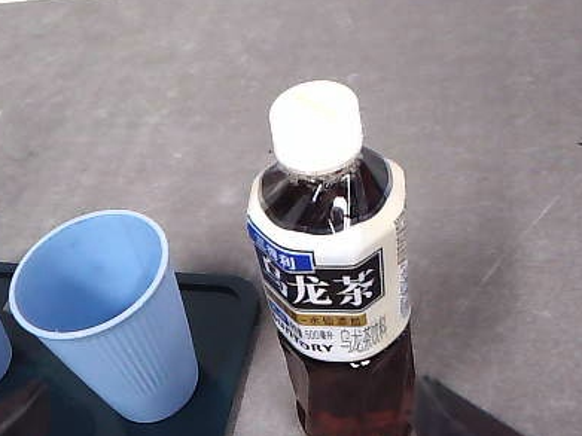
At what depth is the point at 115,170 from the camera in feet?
1.79

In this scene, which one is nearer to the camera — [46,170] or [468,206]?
[468,206]

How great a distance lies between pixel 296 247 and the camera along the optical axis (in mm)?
237

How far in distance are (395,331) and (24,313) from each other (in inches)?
6.88

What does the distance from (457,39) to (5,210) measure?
1.334ft

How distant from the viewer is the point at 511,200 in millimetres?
464

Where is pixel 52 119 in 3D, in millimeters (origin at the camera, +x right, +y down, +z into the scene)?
(-220, -91, 607)

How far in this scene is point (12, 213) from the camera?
525 millimetres

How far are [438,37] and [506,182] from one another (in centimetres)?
18.5

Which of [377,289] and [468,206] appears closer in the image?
[377,289]

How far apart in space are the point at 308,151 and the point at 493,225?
25.8 centimetres

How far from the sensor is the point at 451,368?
1.259 ft

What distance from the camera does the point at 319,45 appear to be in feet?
2.05

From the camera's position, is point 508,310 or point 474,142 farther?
point 474,142

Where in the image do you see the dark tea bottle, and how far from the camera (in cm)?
[332, 276], 24.3 cm

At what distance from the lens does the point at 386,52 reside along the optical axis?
59.9 cm

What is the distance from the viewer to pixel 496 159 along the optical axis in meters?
0.49

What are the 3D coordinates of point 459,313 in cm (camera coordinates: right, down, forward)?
(9.9, 5.7, 40.7)
